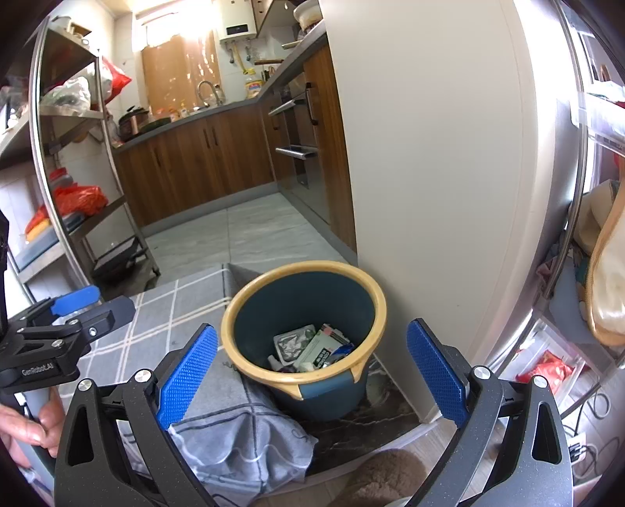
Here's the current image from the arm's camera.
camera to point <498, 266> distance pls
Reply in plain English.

The camera is separated from point <498, 266> by 17.0 centimetres.

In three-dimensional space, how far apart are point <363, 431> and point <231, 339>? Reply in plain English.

The 3D distance between point <363, 431> and point <231, 339> comes to 33.0 centimetres.

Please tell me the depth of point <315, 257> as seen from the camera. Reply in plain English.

The scene depth at point <315, 257> is 98.4 centimetres.

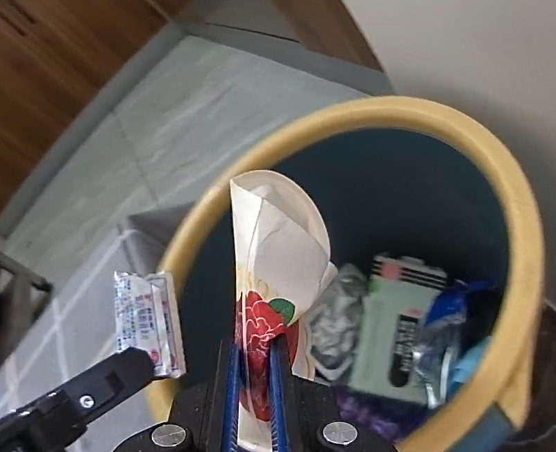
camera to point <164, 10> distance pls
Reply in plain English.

The camera is separated from point <164, 10> by 149.2 centimetres.

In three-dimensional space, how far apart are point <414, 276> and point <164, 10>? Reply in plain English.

The 3D distance between point <414, 276> and point <164, 10> comes to 153.7 centimetres.

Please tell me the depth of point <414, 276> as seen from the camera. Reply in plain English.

The scene depth at point <414, 276> is 37.5 centimetres.

